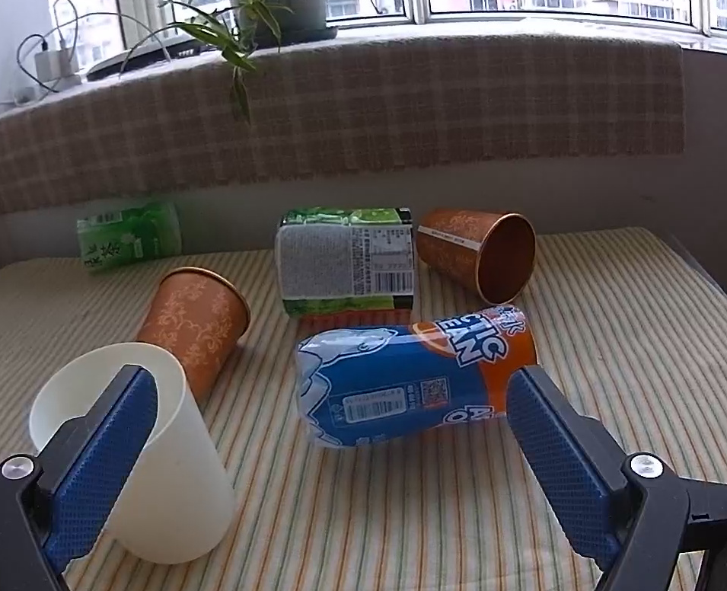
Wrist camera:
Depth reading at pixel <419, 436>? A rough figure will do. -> 263 millimetres
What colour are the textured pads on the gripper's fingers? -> The textured pads are blue.
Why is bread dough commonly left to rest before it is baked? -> Resting allows the yeast to produce gas, which makes the dough rise and gives the bread a lighter texture.
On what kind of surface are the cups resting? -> A striped cloth
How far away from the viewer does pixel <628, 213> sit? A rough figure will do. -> 487 millimetres
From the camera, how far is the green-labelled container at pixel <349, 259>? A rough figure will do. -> 319 millimetres
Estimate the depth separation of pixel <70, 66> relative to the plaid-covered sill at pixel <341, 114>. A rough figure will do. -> 167 millimetres
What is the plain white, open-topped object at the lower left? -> It is a cup.
